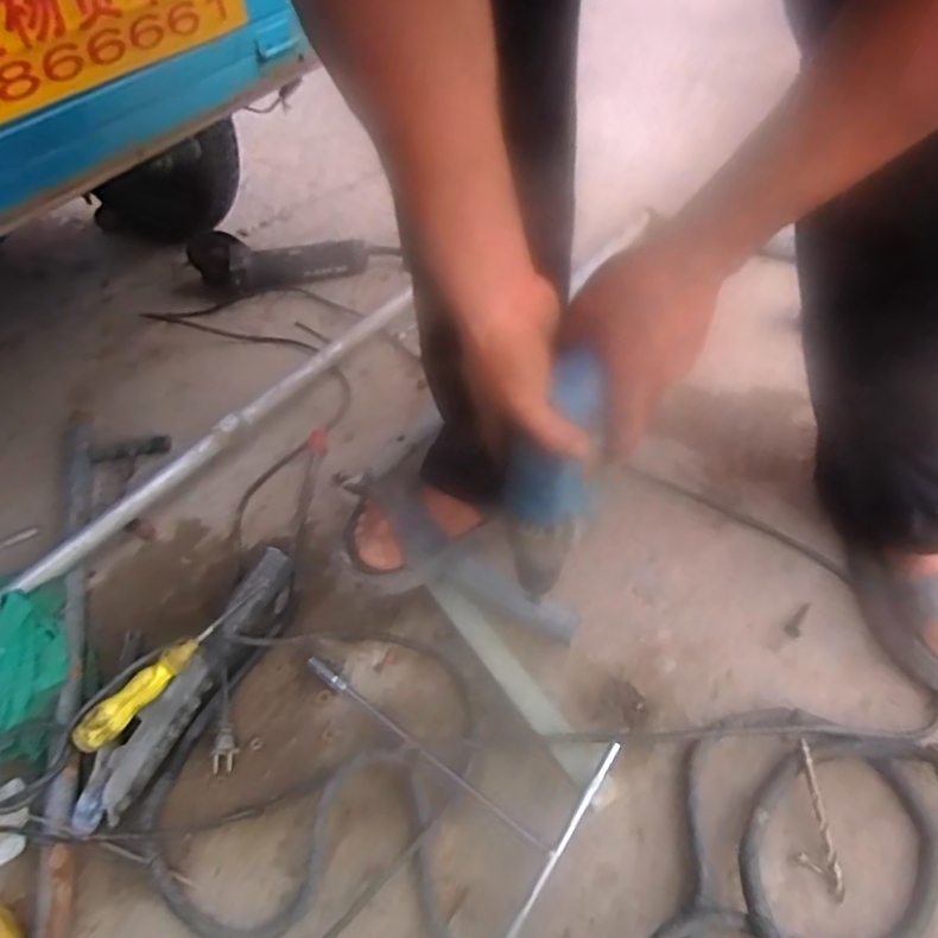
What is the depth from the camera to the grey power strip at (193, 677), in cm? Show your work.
Edge pixels: (289, 557), (103, 803)
Actual size parallel to the image plane ≈ 29.2 cm
Size in pixels = √((289 − 103)² + (803 − 557)²) = 308 px
Focal length ≈ 670 px
Distance from the camera = focal length × actual size / size in pixels = 670 × 29.2 / 308 = 63.5 cm
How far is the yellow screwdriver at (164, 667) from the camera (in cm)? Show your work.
Edge pixels: (74, 746), (249, 601)
Actual size parallel to the image plane ≈ 20.8 cm
Size in pixels = √((249 − 74)² + (746 − 601)²) = 227 px
Distance from the camera = focal length × actual size / size in pixels = 670 × 20.8 / 227 = 61.4 cm
